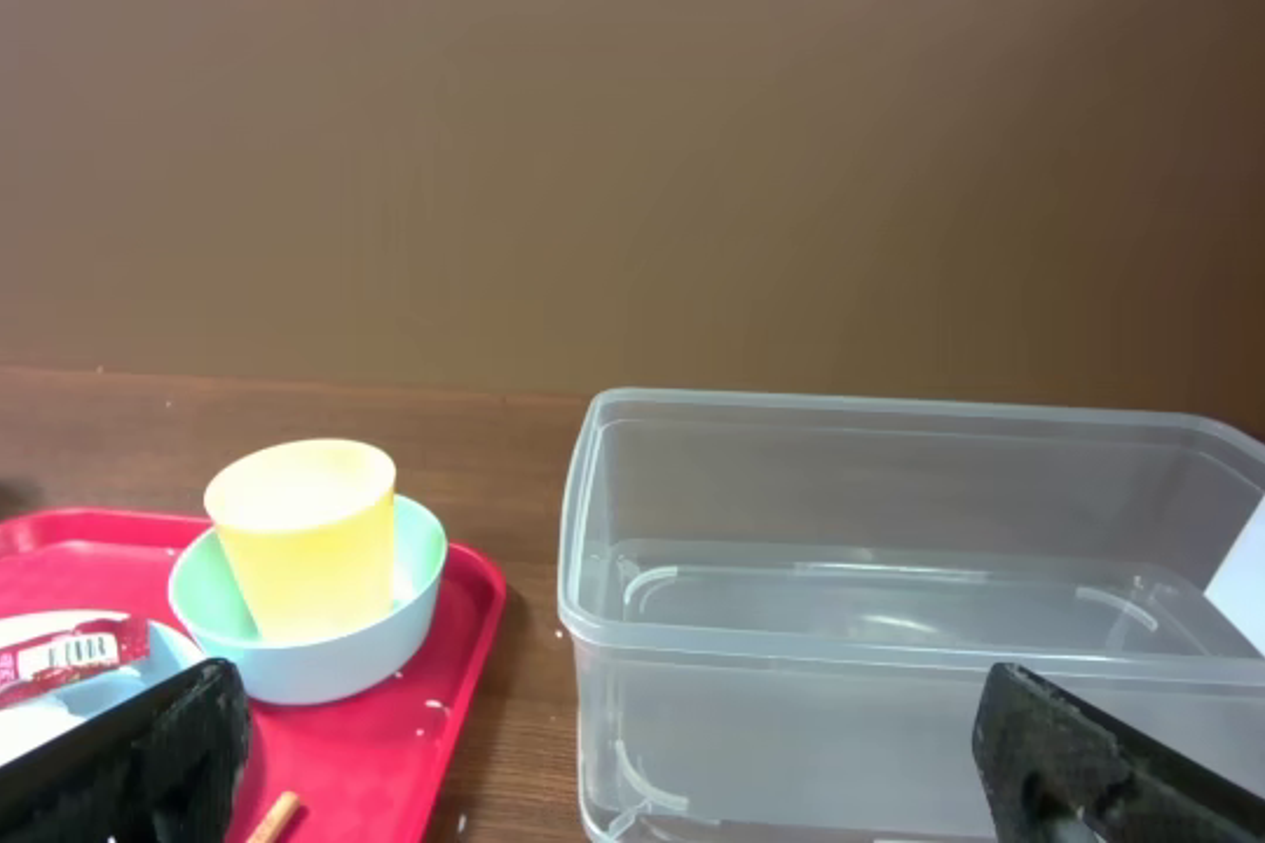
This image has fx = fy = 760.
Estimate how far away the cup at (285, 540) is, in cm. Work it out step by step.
Real size ≈ 6.5 cm
Endpoints: (221, 540), (392, 540)
Size in the image = 392 - 221 = 171 px
Depth = focal length * real size / size in the image = 760 * 6.5 / 171 = 28.9 cm
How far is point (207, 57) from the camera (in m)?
0.537
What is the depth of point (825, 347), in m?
0.594
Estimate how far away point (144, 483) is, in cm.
48.4
